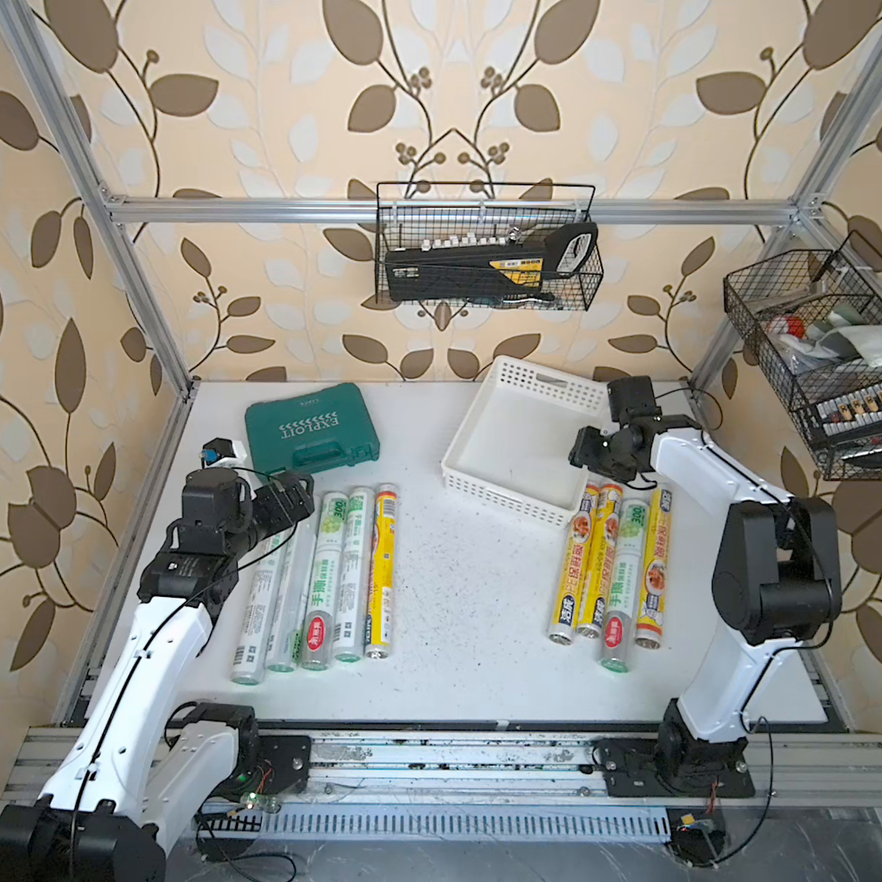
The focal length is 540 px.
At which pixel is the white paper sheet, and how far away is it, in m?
(877, 344), 0.648 m
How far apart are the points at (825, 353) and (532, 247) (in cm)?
43.8
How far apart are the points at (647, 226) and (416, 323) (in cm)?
46.7
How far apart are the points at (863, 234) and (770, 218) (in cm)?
17.2
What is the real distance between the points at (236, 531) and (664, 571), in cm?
69.4
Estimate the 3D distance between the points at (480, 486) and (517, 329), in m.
0.370
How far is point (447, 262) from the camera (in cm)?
82.6
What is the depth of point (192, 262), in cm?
103.1
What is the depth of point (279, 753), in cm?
76.0
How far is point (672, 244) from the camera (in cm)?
99.0
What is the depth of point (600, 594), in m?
0.882
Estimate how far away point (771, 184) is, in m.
0.910
